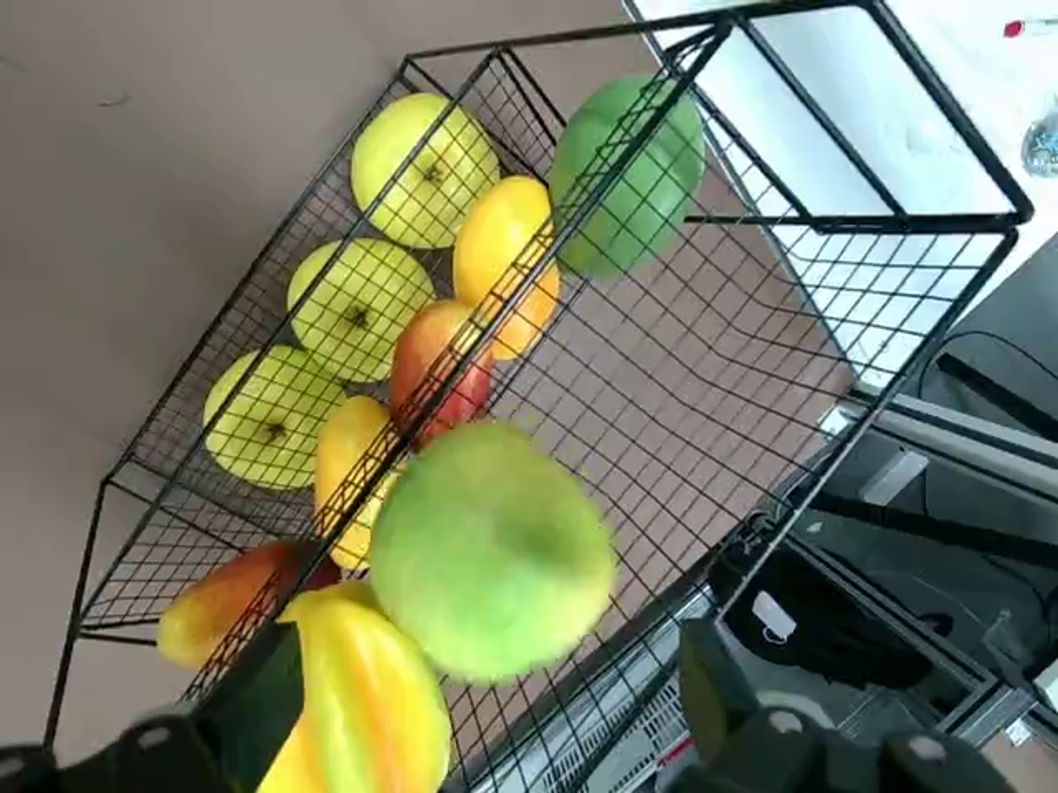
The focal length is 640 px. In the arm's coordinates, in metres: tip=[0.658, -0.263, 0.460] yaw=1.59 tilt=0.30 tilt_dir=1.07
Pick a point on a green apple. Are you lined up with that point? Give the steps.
Green apple: pixel (424, 207)
Where the gripper would land: (457, 518)
Gap right in the image ≈ 0.024 m (measured parallel to the ground, though from here the point appears left of the landing spot)
Gap up in the image ≈ 0.108 m
Image right, in the arm's axes = (cos(yaw), sin(yaw)) = (cos(1.59), sin(1.59)) = (-0.019, 1.000)
Image up, in the arm's axes = (-sin(yaw), cos(yaw)) = (-1.000, -0.019)
Move = gap right * image right + gap up * image up = 0.024 * (-0.019, 1.000) + 0.108 * (-1.000, -0.019) = (-0.108, 0.022) m
New position = tip + move = (0.658, -0.263) + (-0.108, 0.022) = (0.550, -0.241) m
Distance to move = sqrt((-0.108)^2 + 0.022^2) = 0.110 m
Lined up (within 0.02 m)? 0.110 >= 0.02, so no
